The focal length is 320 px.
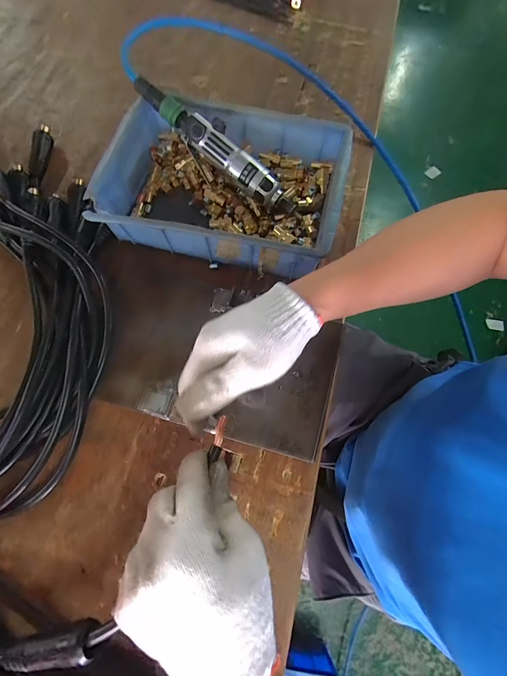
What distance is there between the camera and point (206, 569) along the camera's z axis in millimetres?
196

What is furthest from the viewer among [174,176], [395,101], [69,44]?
[395,101]

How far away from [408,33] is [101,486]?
2534mm

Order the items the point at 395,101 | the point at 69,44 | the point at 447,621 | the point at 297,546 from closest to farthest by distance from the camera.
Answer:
the point at 447,621, the point at 297,546, the point at 69,44, the point at 395,101

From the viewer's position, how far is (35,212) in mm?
425

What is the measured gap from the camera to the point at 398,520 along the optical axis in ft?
1.012

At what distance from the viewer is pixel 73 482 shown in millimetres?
352

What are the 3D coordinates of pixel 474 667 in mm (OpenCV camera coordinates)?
(141, 210, 204)

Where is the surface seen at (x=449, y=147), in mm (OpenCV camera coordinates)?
(878, -852, 1430)

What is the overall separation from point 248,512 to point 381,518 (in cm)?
13.9

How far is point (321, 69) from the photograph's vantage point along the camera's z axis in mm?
588

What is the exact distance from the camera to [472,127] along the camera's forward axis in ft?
4.567

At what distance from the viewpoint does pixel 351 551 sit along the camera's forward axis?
18.60 inches

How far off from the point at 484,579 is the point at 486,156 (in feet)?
5.956

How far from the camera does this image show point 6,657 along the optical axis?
25.9 cm

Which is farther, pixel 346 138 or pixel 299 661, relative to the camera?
pixel 299 661

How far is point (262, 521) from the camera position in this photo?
1.124 ft

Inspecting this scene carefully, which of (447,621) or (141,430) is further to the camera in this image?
(141,430)

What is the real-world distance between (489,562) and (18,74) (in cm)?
91.9

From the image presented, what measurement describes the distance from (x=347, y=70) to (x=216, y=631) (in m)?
0.778

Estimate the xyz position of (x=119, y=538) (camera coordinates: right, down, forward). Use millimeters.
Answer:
(-141, 211, 336)

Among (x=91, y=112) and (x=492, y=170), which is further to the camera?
(x=492, y=170)

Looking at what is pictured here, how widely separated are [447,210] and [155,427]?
0.387 meters
